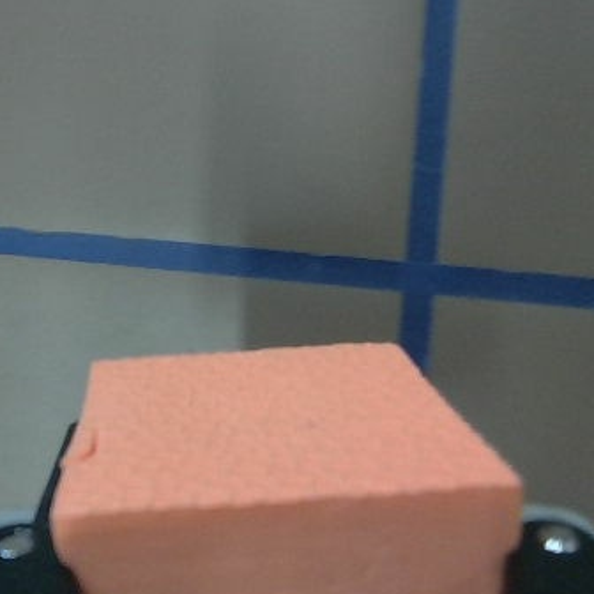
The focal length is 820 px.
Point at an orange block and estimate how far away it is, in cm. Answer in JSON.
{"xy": [280, 518], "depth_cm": 10.6}
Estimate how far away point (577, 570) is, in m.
0.103
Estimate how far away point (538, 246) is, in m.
0.266
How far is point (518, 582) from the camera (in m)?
0.102
